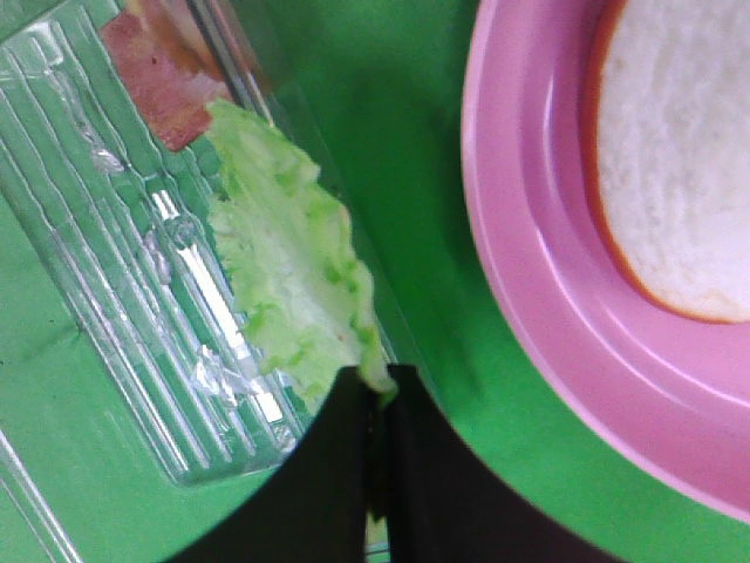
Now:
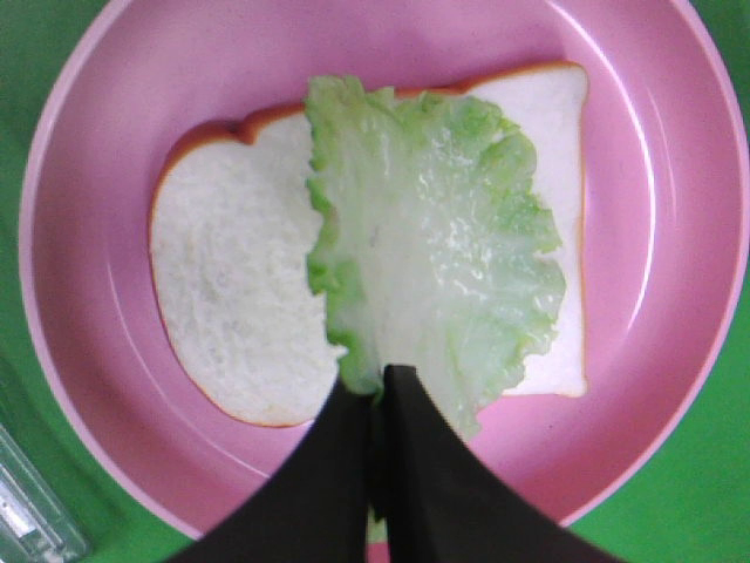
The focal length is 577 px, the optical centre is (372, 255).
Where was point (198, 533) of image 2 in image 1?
[592, 421]
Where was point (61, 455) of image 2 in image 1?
[432, 313]
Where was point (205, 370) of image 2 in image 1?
[632, 233]
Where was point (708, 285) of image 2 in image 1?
out of view
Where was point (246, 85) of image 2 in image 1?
out of view
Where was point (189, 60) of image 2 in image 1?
out of view
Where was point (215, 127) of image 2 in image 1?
out of view
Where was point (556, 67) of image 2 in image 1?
out of view
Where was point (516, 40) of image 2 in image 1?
out of view
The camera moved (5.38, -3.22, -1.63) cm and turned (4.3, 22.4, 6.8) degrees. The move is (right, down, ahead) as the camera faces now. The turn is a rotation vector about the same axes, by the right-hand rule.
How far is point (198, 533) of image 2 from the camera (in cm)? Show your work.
Same point in image 1: (592, 421)
Lens distortion: small
Corrected for the turn = (592, 421) rotated by (-4.3, -22.4, -6.8) degrees = (378, 442)
Parallax in x = 378 - 198 = 180 px
Pixels from centre = 378 - 372 = 6 px
Depth = (focal length · move right - pixels from centre · move ahead) / parallax = (577 · 5.38 - 6 · (-1.63)) / 180 = (3104.26 - (-9.78)) / 180 = 3114.04 / 180 = 17.3 cm
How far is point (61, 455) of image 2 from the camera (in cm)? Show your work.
Same point in image 1: (432, 313)
Lens distortion: small
Corrected for the turn = (432, 313) rotated by (-4.3, -22.4, -6.8) degrees = (211, 366)
Parallax in x = 211 - 61 = 150 px
Pixels from centre = 211 - 372 = -161 px
Depth = (focal length · move right - pixels from centre · move ahead) / parallax = (577 · 5.38 - (-161) · (-1.63)) / 150 = (3104.26 - 262.43) / 150 = 2841.83 / 150 = 18.9 cm
